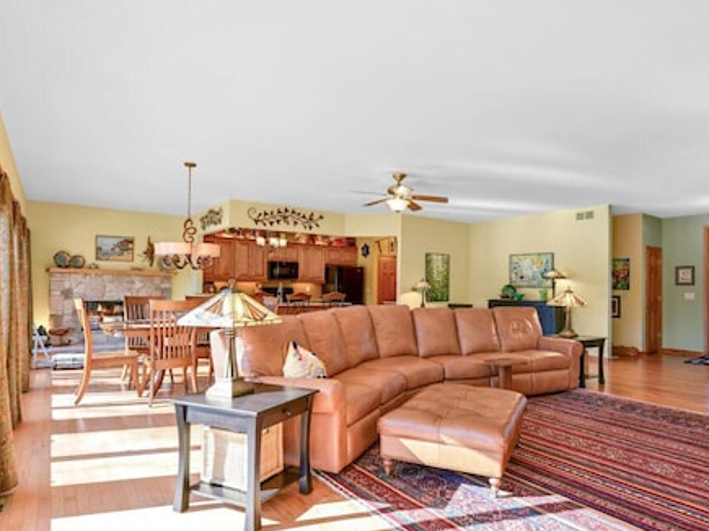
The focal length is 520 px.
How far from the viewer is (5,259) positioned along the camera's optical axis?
14.1 ft

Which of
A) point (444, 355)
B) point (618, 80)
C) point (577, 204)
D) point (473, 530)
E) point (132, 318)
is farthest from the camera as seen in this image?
point (577, 204)

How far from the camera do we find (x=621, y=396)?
5.47m

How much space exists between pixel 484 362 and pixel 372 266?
6.51 metres

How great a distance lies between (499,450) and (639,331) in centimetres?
744

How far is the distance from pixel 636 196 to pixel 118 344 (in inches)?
329

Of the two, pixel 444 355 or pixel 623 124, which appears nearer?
pixel 623 124

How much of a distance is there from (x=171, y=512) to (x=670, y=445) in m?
3.54

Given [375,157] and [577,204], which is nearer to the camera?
[375,157]

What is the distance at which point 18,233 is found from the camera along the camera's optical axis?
6.04m

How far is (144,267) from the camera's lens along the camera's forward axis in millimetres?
10958

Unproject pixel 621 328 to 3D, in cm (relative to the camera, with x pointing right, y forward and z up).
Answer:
(501, 916, -118)

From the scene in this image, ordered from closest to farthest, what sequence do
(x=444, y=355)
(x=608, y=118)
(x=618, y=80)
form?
(x=618, y=80) → (x=608, y=118) → (x=444, y=355)

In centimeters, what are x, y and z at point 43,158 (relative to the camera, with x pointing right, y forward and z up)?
(-368, 662, 127)

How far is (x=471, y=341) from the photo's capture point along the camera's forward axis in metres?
5.55

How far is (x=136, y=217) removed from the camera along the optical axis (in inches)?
431

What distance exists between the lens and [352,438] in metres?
3.45

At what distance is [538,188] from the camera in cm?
714

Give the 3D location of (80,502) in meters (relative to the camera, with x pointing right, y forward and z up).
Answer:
(-1.53, 3.06, -1.34)

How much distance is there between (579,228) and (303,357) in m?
6.73

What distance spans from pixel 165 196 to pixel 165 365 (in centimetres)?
441

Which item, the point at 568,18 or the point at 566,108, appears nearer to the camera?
the point at 568,18

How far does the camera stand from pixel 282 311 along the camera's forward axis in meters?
8.16
